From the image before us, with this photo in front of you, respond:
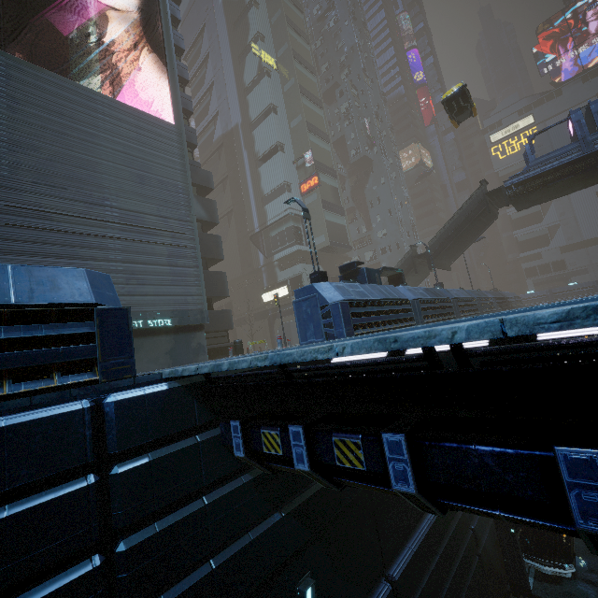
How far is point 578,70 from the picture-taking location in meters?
67.5

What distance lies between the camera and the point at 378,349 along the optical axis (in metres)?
2.36

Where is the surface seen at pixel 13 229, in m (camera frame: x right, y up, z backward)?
(-11.87, 2.90, -12.44)

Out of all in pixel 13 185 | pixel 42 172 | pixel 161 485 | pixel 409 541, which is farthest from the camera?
pixel 42 172

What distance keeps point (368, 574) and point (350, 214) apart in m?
57.4

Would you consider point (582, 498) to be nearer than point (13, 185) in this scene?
Yes

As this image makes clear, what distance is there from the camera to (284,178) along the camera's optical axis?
4034cm

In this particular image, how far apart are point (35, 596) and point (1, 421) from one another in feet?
6.35

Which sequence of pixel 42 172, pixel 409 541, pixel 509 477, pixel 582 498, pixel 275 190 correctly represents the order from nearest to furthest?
pixel 582 498 → pixel 509 477 → pixel 409 541 → pixel 42 172 → pixel 275 190

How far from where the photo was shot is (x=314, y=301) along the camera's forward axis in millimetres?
10078

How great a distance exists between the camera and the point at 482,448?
2.48 m

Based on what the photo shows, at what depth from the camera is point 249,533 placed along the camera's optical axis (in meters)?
5.22

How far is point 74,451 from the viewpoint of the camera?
12.3 feet

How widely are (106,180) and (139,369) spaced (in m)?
9.90

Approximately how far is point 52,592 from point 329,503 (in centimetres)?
490

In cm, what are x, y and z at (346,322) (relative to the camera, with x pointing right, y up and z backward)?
(149, -75, -942)

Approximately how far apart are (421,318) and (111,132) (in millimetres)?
18947

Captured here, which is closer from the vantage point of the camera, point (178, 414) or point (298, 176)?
point (178, 414)

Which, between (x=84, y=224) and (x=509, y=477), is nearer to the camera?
(x=509, y=477)

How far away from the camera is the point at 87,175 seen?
1494 centimetres

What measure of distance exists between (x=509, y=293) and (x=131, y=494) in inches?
1690

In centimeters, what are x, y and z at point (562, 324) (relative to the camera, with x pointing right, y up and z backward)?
(142, -14, -162)

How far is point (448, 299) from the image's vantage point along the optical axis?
1748 cm
